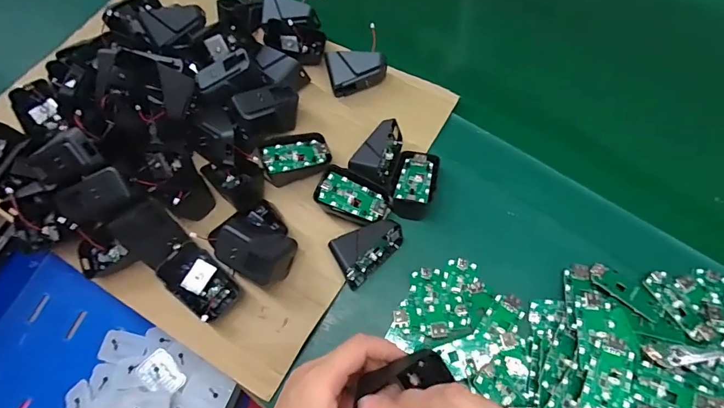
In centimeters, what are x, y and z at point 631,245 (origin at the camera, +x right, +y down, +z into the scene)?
(25.1, 3.9, 36.5)

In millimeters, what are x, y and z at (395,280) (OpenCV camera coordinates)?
(33, 73, 389)

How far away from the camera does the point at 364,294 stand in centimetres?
38.8

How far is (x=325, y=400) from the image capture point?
0.253 m

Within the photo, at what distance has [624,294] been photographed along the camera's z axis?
347mm

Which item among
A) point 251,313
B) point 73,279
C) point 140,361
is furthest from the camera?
point 73,279

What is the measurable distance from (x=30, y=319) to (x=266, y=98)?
590 mm

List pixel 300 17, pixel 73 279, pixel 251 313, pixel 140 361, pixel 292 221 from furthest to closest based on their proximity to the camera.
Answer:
pixel 73 279
pixel 140 361
pixel 300 17
pixel 292 221
pixel 251 313

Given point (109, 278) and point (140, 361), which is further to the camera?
point (140, 361)

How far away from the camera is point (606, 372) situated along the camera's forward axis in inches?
12.30

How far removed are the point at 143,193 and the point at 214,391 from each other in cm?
32.4

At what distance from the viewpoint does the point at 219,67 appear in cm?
44.6

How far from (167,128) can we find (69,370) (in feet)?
1.518

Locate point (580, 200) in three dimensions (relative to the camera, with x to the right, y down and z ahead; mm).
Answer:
(214, -3, 388)

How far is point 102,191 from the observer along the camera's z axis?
39.8 centimetres

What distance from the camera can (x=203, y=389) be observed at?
0.593 m

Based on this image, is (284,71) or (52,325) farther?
(52,325)

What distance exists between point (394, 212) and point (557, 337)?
0.189 metres

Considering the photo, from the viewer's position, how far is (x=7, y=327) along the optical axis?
27.48 inches

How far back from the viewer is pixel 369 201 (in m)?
0.407

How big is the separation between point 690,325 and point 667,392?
6.9 cm

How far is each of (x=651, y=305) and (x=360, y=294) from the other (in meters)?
0.256
